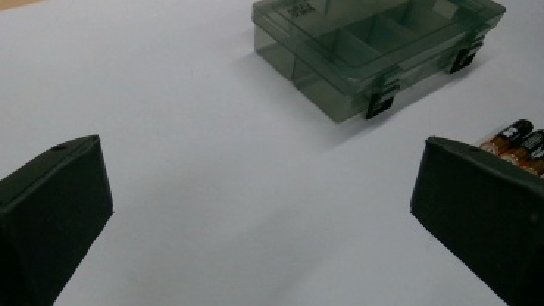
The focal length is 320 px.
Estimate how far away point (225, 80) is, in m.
0.30
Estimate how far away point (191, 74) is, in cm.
30.3
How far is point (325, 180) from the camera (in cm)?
23.5
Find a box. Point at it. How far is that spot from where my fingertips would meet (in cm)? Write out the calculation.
Where the fingertips would meet: pixel (256, 162), depth ≈ 10.8 cm
Box: pixel (353, 49), depth ≈ 27.0 cm
Ahead = object depth − fingertip depth = 27.0 − 10.8 = 16.2 cm
Right of the fingertips ≈ 8.9 cm
Down from the fingertips ≈ -10.4 cm
Straight-line distance = √(ahead² + right² + down²) = √(16.2² + 8.9² + (-10.4)²) = 21.2 cm
